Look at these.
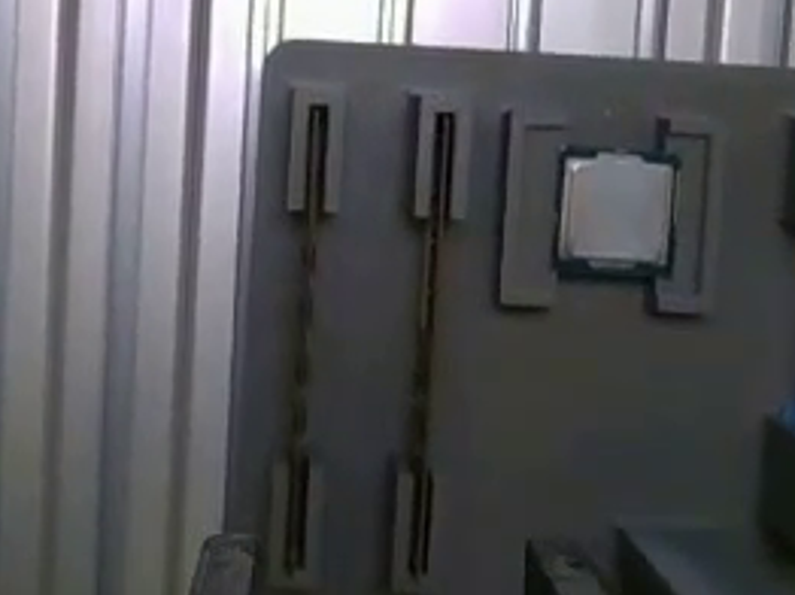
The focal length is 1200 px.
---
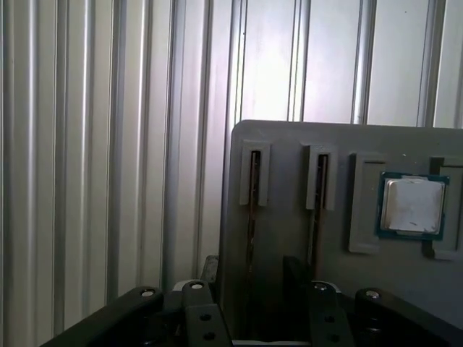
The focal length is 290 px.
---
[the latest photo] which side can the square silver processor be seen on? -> Right.
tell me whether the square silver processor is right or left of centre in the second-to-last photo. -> Right.
